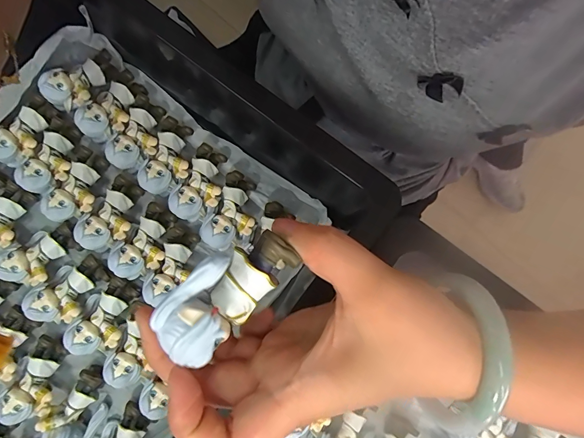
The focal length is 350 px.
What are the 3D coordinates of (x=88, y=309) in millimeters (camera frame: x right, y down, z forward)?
(-162, 72, 261)

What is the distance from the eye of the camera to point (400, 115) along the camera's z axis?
0.836 feet

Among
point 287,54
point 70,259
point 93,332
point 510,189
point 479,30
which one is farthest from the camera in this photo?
point 510,189

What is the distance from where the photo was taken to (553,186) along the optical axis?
137.5cm

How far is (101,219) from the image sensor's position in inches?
10.23

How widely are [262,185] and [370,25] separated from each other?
0.140 metres

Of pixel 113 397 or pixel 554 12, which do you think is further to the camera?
pixel 113 397

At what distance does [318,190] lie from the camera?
309mm

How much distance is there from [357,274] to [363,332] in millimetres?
21

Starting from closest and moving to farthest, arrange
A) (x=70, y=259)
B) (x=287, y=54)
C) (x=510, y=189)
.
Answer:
(x=70, y=259), (x=287, y=54), (x=510, y=189)

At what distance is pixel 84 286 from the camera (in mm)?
256

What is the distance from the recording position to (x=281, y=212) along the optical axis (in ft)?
0.933

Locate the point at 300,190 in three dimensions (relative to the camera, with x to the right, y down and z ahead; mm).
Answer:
(6, -23, 292)

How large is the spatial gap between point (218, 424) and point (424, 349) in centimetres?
7.7

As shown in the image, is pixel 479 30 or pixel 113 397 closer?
pixel 479 30

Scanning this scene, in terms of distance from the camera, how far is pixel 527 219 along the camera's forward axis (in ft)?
4.607

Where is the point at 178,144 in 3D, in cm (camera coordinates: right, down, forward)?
(-9.4, -6.1, 28.1)

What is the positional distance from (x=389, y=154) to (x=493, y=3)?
0.684 ft

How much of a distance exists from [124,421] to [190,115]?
24.9cm

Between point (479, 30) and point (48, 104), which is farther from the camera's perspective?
point (48, 104)

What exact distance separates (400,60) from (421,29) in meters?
0.020

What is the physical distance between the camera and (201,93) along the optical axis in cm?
30.3

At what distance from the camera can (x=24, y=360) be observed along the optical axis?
0.249 metres
